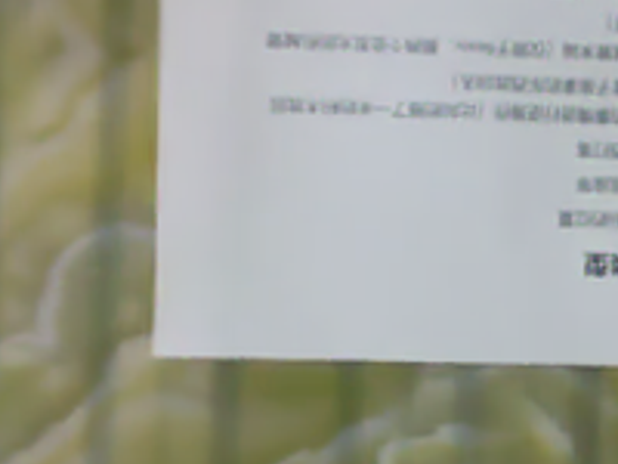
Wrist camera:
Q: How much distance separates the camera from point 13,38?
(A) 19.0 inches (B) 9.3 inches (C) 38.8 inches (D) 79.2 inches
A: A
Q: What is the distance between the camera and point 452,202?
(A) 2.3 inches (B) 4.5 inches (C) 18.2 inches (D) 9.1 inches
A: C
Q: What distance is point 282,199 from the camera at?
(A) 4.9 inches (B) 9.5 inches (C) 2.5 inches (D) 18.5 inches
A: D
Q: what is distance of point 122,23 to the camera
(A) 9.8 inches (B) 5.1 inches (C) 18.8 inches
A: C
